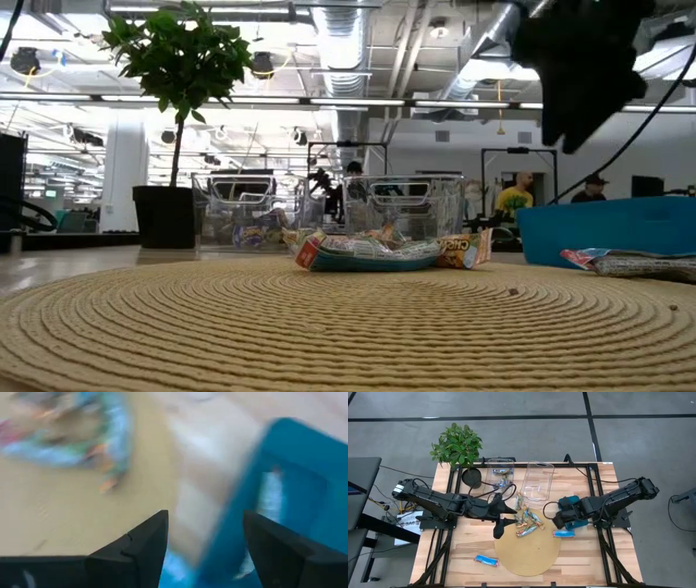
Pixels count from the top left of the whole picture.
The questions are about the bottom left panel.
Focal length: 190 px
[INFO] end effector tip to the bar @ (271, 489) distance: 0.14 meters
